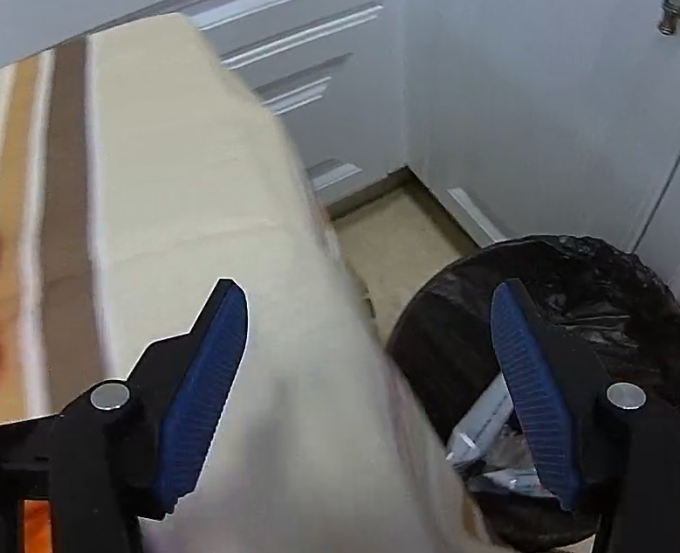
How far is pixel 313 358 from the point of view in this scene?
0.185 metres

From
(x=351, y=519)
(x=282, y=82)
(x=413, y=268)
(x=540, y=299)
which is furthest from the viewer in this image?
(x=413, y=268)

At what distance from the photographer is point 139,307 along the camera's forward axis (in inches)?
7.85

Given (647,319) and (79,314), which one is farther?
(647,319)

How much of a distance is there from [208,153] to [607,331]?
410 mm

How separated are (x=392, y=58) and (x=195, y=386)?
675mm

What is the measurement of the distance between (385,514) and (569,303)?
408 mm

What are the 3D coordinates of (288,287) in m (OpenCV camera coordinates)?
(-0.019, 0.004, 0.202)

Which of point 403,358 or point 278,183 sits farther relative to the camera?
point 403,358

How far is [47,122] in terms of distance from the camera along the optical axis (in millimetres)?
273

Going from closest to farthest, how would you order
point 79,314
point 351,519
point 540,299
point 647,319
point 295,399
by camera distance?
point 351,519, point 295,399, point 79,314, point 647,319, point 540,299

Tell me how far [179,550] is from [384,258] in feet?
2.496

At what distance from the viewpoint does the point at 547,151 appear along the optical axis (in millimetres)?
530

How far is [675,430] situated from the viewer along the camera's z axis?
70 mm

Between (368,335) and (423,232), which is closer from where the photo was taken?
(368,335)

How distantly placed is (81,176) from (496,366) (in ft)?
1.269

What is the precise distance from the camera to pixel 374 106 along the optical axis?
29.03 inches

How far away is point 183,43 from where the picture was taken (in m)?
0.307

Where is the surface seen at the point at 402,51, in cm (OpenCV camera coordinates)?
(8.4, -30.3, 68.1)

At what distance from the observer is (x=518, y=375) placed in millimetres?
106

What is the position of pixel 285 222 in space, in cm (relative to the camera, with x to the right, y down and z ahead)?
(-2.3, -2.2, 22.3)

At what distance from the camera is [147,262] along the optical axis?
0.694 feet

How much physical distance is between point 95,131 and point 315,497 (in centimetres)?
21.6
